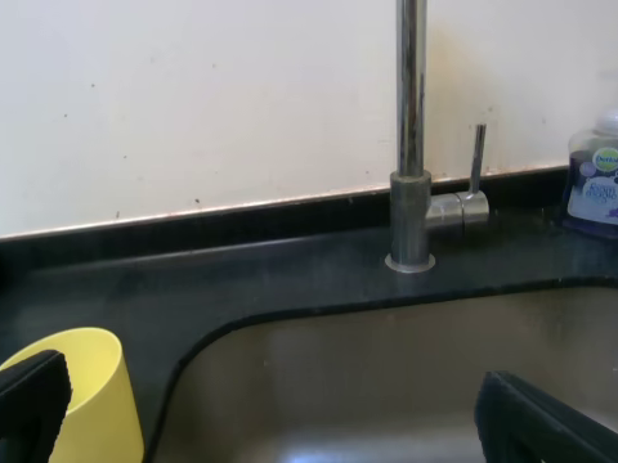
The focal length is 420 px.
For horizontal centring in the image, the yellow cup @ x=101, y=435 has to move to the right.
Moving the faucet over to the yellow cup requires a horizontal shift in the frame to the left.
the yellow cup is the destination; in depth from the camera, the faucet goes closer
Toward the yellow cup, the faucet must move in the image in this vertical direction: down.
